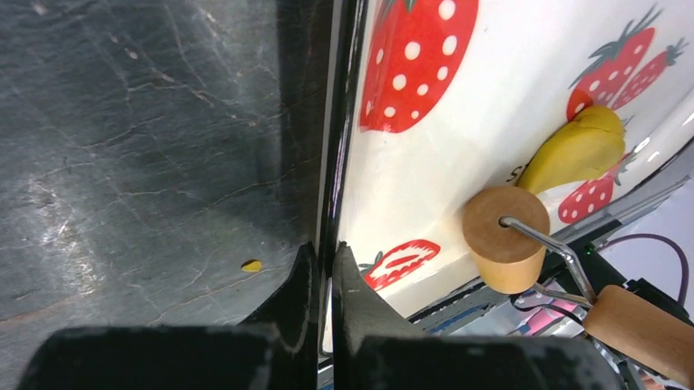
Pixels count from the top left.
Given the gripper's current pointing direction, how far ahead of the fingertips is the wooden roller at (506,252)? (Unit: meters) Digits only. 0.019
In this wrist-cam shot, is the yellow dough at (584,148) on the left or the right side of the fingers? right
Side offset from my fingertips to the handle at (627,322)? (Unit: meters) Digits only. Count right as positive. 0.139
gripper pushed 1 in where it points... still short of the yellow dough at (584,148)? yes
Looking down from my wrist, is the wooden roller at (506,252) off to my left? no
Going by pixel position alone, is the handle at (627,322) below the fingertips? yes
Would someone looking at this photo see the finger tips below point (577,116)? yes
